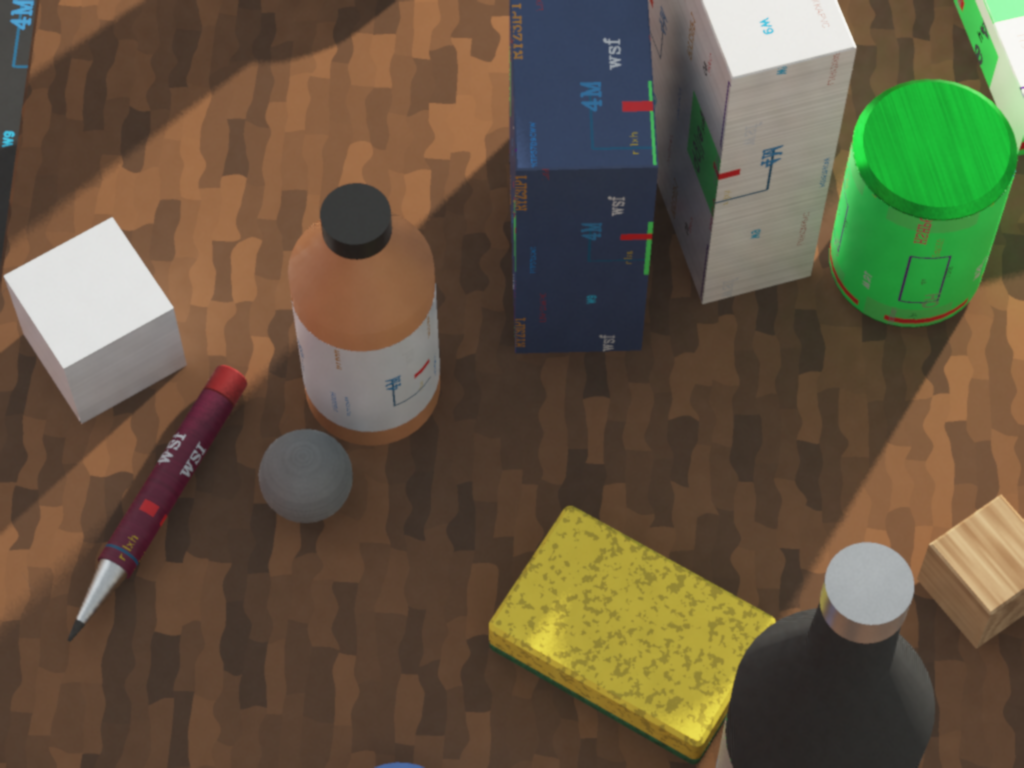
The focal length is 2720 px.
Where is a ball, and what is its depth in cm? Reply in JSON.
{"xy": [305, 476], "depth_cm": 122.0}
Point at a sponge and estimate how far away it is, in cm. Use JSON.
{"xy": [627, 633], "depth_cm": 120.1}
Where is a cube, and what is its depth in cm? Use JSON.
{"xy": [96, 319], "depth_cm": 123.8}
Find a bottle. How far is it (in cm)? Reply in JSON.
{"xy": [835, 677], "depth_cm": 95.6}
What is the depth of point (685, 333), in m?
1.299
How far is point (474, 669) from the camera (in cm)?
122.2
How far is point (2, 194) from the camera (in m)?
2.334
